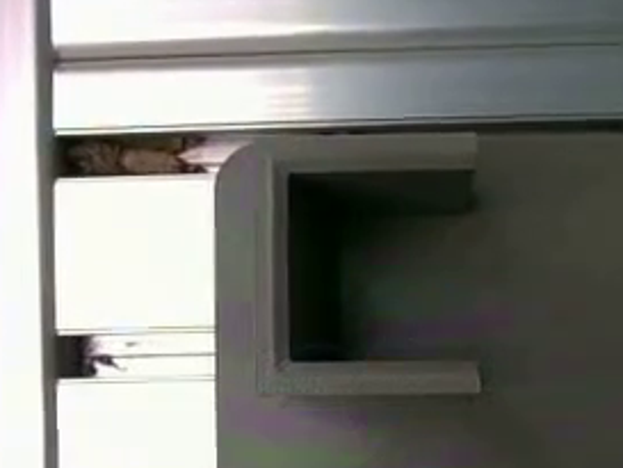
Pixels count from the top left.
Which one is more in the foreground, the surface at x=115, y=247 or the surface at x=432, y=197? Answer: surface at x=432, y=197
Could you check if the surface at x=425, y=265 is closer to the camera than 0.1 metres? Answer: no
Is the surface at x=204, y=243 less than 0.07 metres from the camera? Answer: no
Estimate the real-world distance between the surface at x=528, y=325 and the surface at x=115, y=247. (Unit: m) Answer: 0.082
In this picture, how far from the camera is the surface at x=462, y=213, in m? Answer: 0.171
Determine the distance from the surface at x=462, y=213 to the surface at x=204, y=243. (Unit: m) Answer: 0.051
